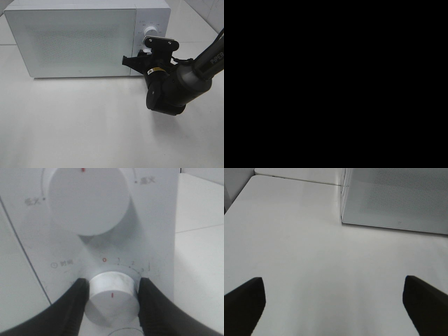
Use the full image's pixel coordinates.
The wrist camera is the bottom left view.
> In the tool frame, what's the up-or-down component of the offset to the red zero @ (104, 260) from the tool axis? I need it in cm.
up by 2.4
> lateral offset of the red zero @ (104, 260) from the gripper fingers? I need it in cm.
left by 0.5
